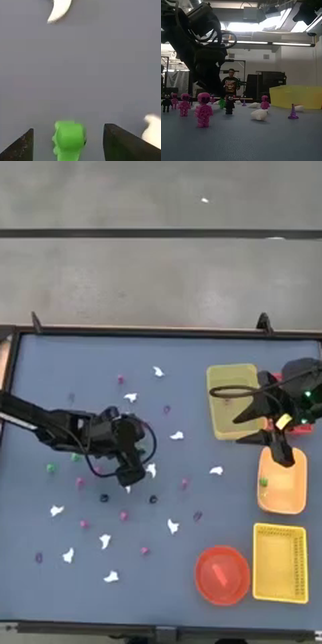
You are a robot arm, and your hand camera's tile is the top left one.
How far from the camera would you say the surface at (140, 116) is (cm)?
14.7 cm

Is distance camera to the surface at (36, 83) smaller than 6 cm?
nope

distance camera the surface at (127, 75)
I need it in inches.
6.1 in

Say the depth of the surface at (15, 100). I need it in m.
0.137 m

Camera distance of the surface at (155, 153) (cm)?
8.0 cm

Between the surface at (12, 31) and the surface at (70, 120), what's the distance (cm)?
6.7 cm

